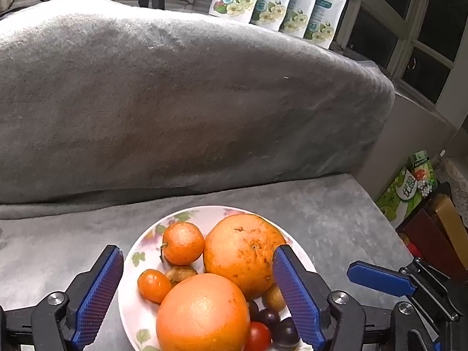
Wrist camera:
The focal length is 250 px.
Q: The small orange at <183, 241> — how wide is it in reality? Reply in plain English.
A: Probably around 3.5 centimeters.
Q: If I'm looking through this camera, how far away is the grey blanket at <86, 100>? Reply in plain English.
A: Roughly 16.9 centimeters.
